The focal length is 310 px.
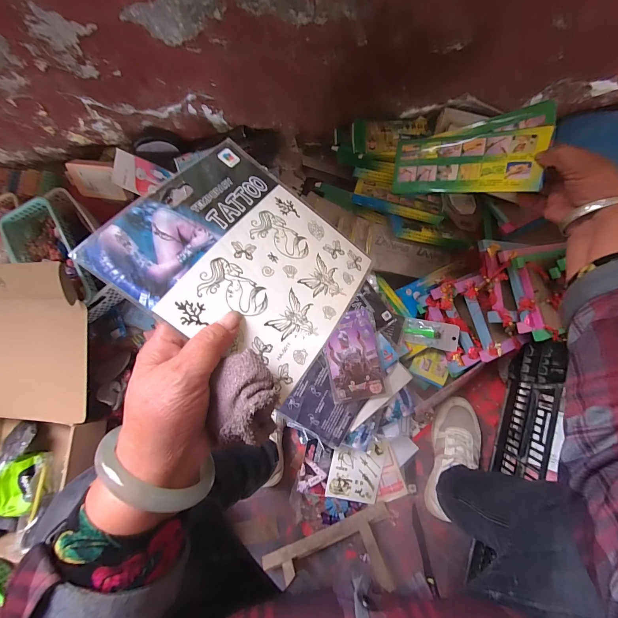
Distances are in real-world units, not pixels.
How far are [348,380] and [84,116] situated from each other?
0.757 m

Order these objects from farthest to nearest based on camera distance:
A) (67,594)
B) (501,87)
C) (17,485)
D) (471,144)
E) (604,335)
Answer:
(17,485) > (501,87) > (471,144) > (604,335) > (67,594)

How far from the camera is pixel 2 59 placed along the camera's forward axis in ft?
1.657

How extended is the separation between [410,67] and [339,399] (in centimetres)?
60.3

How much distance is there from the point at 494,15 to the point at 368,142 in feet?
0.802

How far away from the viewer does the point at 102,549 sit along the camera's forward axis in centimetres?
17.6

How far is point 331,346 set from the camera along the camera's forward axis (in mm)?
606

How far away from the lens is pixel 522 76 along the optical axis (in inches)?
20.85

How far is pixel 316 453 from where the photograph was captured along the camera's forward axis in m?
0.650

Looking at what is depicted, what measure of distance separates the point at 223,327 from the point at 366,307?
1.421 ft

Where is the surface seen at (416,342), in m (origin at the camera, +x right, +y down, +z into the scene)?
(0.214, 0.067, 0.613)

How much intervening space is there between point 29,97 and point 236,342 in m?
0.735

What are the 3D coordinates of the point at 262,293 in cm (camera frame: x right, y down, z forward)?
(-3.6, -1.2, 23.4)

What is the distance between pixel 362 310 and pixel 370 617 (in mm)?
442

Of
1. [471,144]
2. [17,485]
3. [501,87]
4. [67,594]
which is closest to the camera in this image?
[67,594]

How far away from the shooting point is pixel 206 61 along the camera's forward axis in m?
0.514

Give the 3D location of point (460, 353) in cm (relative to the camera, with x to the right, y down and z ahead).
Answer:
(28.5, 8.4, 57.7)

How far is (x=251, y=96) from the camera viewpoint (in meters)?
0.585

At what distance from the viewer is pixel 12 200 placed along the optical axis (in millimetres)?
761

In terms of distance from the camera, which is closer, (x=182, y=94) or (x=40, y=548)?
(x=40, y=548)

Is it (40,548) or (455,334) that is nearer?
(40,548)

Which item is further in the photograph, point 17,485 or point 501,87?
point 17,485

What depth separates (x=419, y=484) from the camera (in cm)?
66.0
